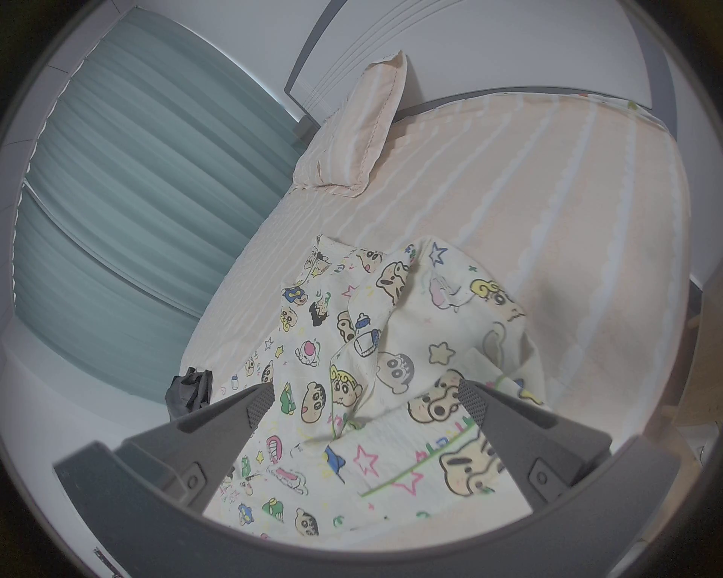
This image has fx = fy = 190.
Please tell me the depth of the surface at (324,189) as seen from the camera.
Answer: approximately 567 millimetres
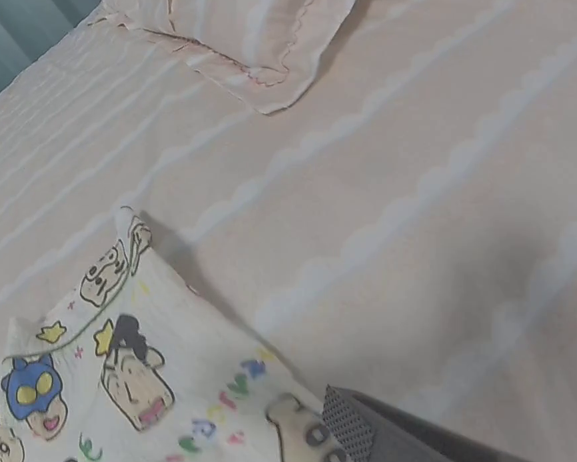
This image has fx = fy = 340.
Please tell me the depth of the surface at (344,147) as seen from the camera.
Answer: approximately 233 millimetres
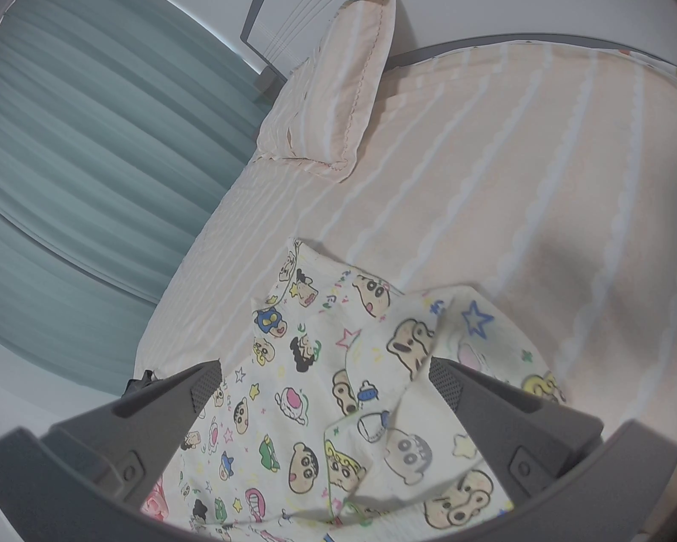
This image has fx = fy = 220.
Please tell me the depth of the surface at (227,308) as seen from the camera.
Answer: approximately 438 millimetres
